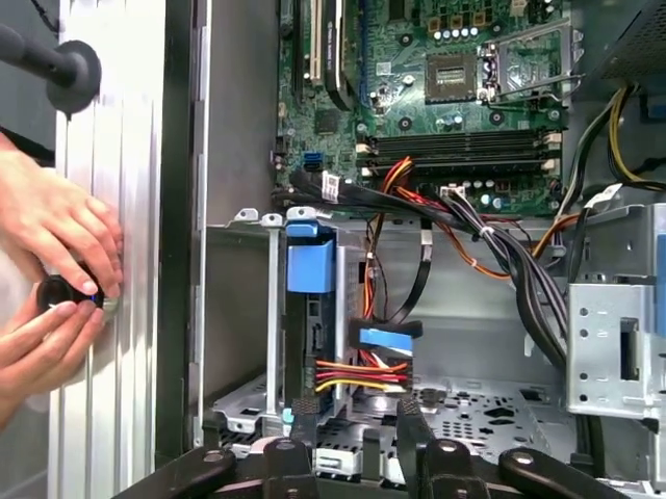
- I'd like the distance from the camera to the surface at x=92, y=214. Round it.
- Estimated at 44 cm.
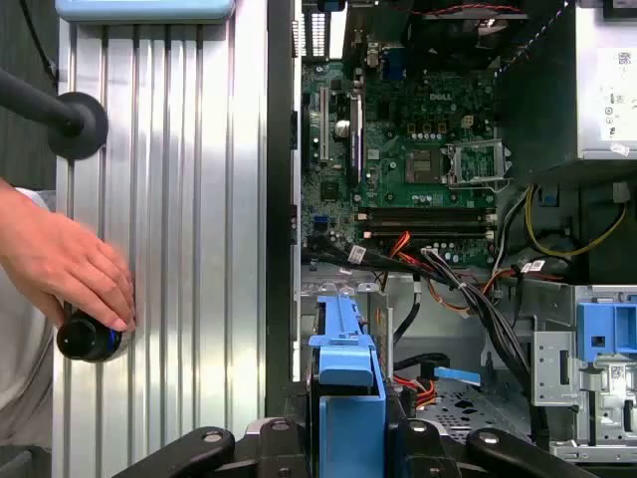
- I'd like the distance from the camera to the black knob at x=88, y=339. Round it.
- Estimated at 43 cm.
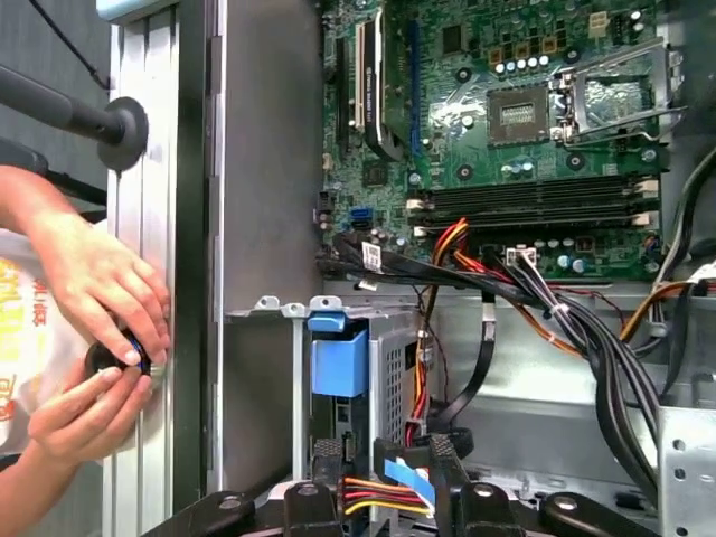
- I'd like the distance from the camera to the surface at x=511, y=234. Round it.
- Estimated at 31 cm.
